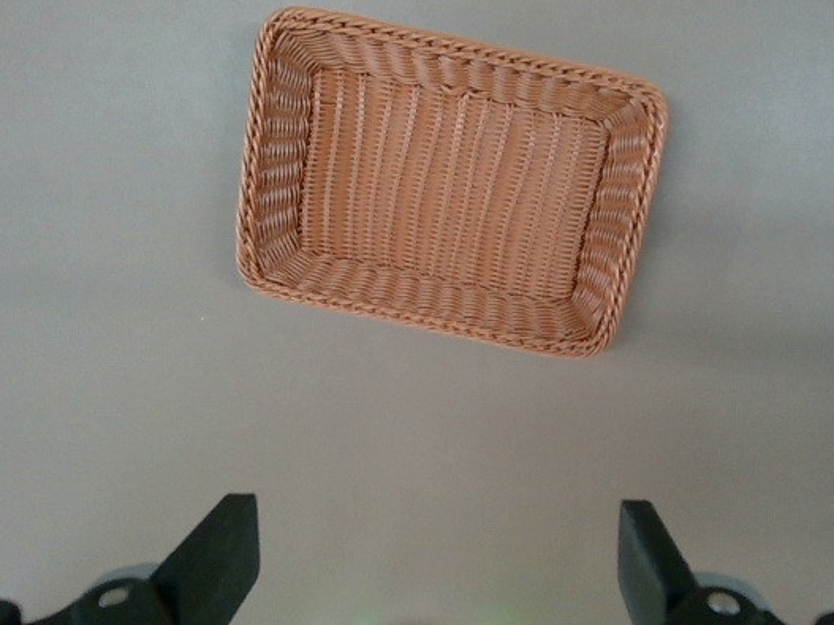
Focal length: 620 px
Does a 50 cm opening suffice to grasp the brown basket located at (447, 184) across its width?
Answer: yes
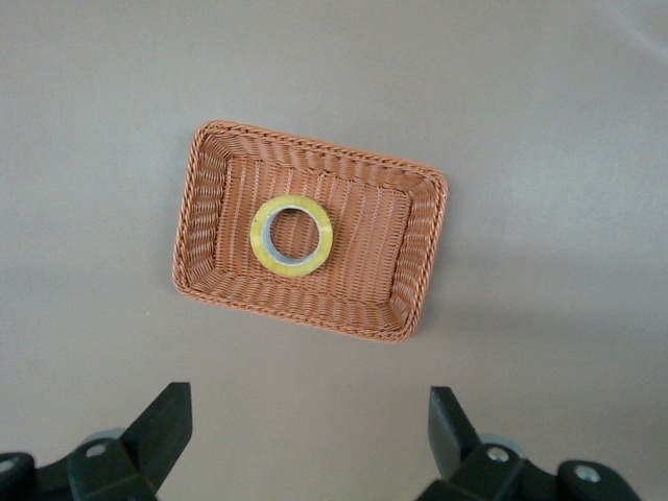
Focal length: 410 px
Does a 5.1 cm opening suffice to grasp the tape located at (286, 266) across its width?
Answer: no
